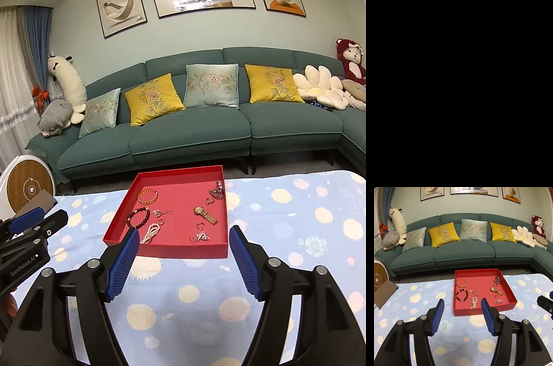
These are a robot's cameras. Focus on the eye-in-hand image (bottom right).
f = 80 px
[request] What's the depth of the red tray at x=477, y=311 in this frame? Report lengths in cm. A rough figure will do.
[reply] 28 cm
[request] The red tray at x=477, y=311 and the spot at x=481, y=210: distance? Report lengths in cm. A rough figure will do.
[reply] 171 cm
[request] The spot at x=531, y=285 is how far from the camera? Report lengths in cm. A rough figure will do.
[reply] 39 cm
